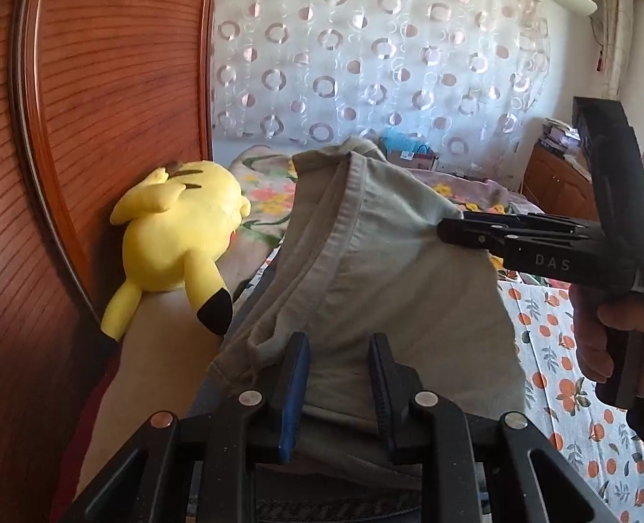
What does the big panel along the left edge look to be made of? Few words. Reddish-brown wood
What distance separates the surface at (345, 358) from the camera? approx. 11.9 cm
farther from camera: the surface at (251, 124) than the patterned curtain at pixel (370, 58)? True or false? true
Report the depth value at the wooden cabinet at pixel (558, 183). approx. 147.3 cm
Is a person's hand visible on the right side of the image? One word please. Yes
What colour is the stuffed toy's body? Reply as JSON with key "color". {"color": "yellow"}
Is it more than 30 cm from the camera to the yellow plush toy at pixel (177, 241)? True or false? true
